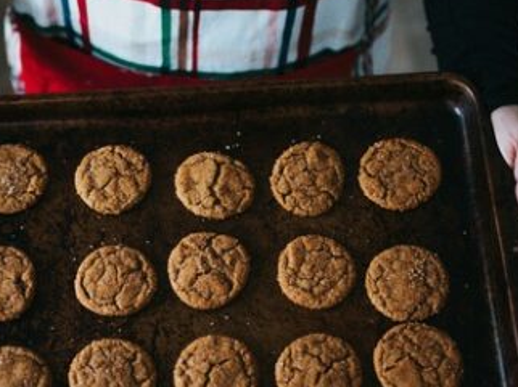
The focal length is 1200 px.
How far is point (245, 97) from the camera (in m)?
0.864
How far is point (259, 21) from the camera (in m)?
0.832
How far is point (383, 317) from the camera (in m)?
0.836
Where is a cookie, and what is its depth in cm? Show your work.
Pixel: (417, 365)
Edge pixels: (377, 344), (459, 384)
Size in the image = √((459 − 377)² + (384 − 344)²) = 91 px
Physical size ≈ 6.2 cm
Distance = focal length × physical size / size in the image = 1200 × 6.2 / 91 = 81.8 cm
